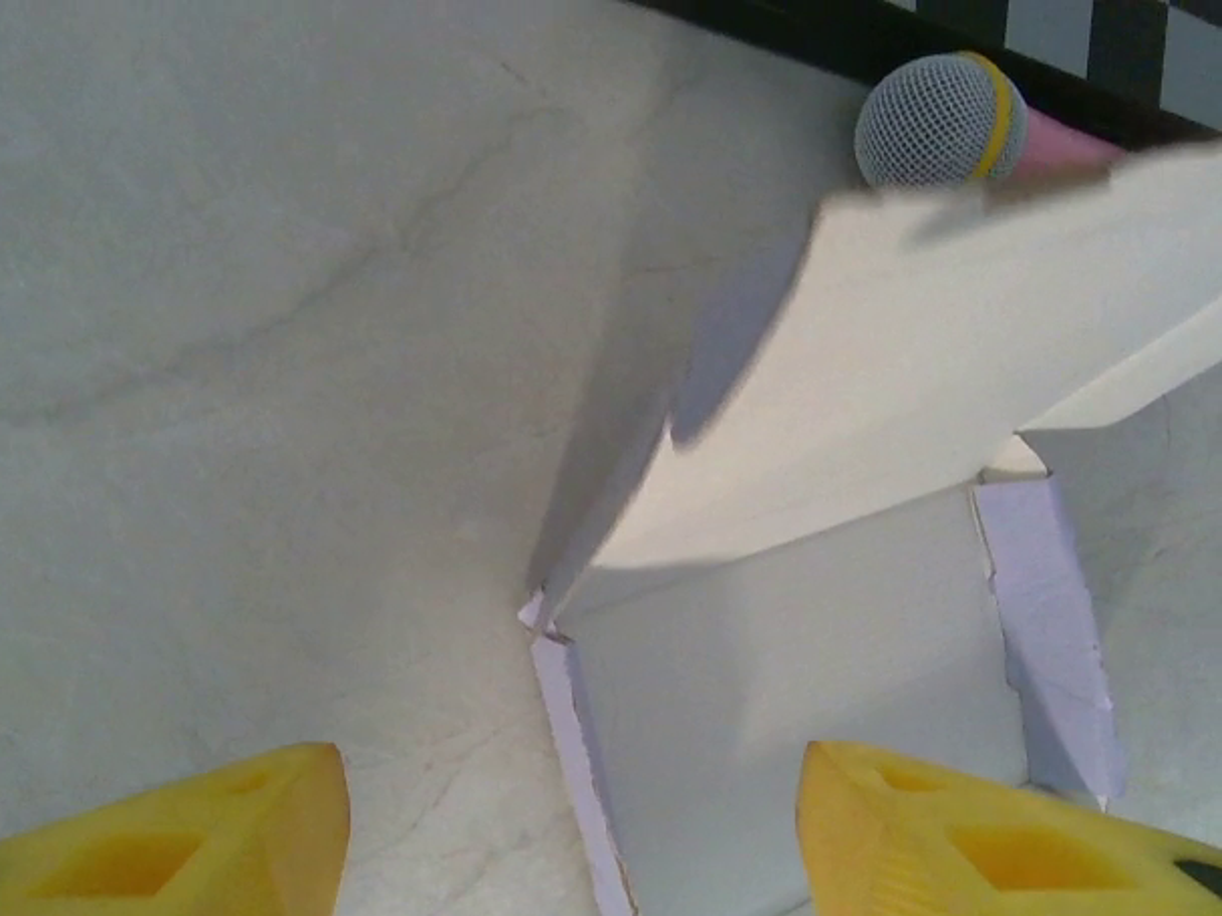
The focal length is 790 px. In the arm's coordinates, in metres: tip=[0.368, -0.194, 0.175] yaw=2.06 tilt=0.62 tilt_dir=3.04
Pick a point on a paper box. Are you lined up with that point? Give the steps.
Paper box: pixel (826, 552)
Spot straight below the gripper: (378, 627)
Error right in the image ~ 0.163 m
Error up in the image ~ 0.019 m
Image right, in the arm's axes = (cos(yaw), sin(yaw)) = (cos(2.06), sin(2.06)) = (-0.470, 0.883)
Image up, in the arm's axes = (-sin(yaw), cos(yaw)) = (-0.883, -0.470)
Move = error right * image right + error up * image up = 0.163 * (-0.470, 0.883) + 0.019 * (-0.883, -0.470) = (-0.093, 0.135) m
Target = tip + move = (0.368, -0.194) + (-0.093, 0.135) = (0.275, -0.059) m
Distance to move = sqrt((-0.093)**2 + 0.135**2) = 0.164 m
Lined up (within 0.02 m)? 0.164 >= 0.02, so no
